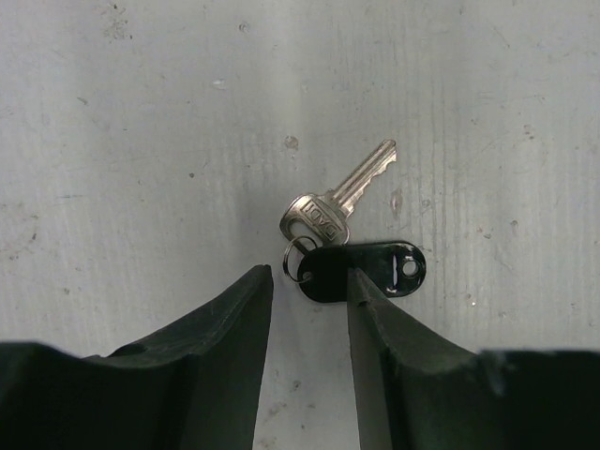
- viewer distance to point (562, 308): 153 millimetres.
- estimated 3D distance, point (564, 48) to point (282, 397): 170 millimetres.
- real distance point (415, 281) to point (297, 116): 76 millimetres.
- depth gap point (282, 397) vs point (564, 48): 26 millimetres.
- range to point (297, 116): 148 millimetres.
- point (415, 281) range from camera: 153 millimetres.
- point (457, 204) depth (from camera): 149 millimetres.
